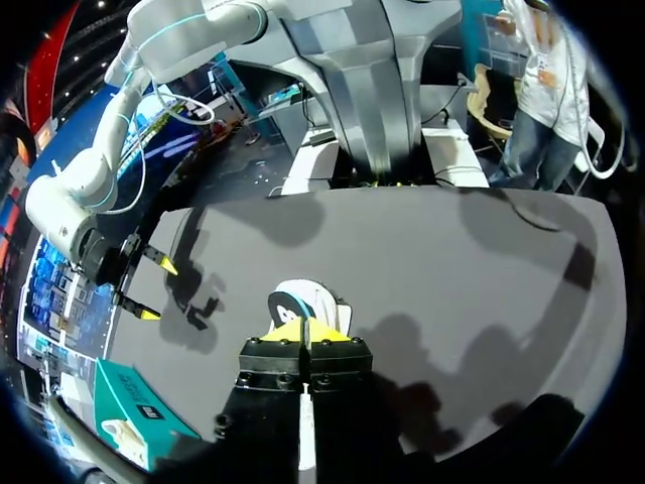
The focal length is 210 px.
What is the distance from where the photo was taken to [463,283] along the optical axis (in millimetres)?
272

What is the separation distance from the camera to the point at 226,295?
421mm

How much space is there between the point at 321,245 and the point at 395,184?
1.671 feet

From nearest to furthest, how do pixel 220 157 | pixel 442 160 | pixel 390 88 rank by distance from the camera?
pixel 390 88, pixel 442 160, pixel 220 157

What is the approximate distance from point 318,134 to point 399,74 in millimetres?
609

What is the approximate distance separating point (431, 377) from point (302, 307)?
21.4cm

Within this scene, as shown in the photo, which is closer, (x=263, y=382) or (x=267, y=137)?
(x=263, y=382)

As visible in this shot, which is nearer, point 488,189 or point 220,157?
point 488,189

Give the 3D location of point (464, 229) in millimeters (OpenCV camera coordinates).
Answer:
(264, -21, 313)

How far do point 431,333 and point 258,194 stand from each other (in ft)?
5.94

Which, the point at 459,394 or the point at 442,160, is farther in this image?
the point at 442,160

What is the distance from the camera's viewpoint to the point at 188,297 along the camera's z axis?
0.46 meters

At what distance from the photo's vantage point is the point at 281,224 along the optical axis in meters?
0.47

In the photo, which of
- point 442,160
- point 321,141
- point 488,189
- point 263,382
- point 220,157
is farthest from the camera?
point 220,157

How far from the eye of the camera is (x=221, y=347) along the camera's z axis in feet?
1.18

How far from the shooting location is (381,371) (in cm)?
25.4

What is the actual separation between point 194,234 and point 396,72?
30.74 inches

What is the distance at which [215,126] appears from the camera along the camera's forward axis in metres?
3.19

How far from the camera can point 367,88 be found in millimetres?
464

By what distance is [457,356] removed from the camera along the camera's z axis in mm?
222

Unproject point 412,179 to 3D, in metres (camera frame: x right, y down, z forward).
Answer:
(0.373, -0.236, 0.737)

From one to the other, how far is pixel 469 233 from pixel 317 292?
28.3 centimetres

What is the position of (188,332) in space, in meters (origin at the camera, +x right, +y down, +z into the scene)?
(-0.296, 0.213, 0.404)
